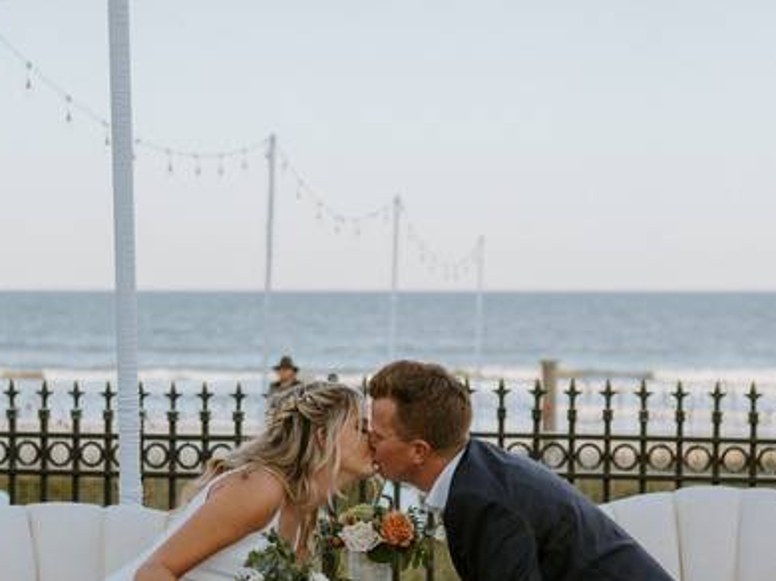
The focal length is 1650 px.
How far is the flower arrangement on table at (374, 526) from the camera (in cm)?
504.7
